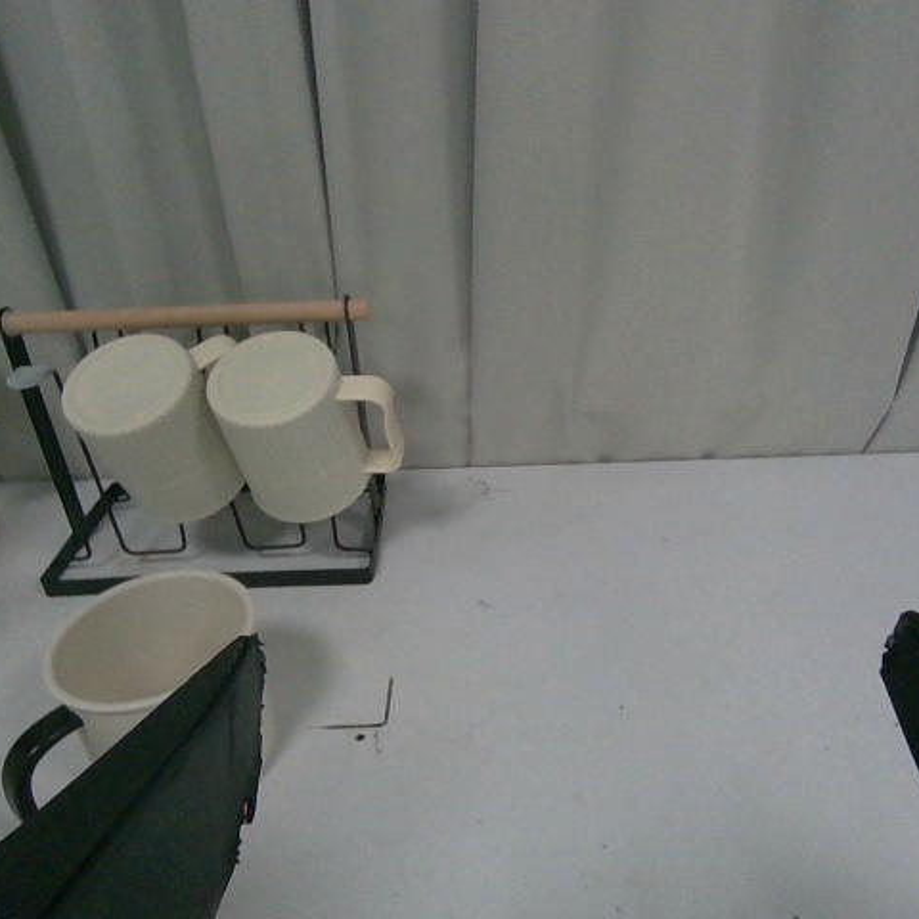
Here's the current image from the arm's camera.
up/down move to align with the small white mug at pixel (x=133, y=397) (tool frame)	Down 11.0 centimeters.
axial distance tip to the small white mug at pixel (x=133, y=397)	31.4 centimeters.
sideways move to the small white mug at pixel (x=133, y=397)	Left 20.5 centimeters.
